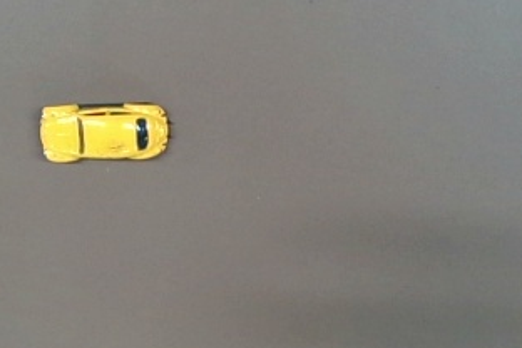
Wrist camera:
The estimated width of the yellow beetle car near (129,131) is 4.4 centimetres.
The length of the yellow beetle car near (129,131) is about 10.4 centimetres.
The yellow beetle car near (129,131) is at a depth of 52.1 centimetres.
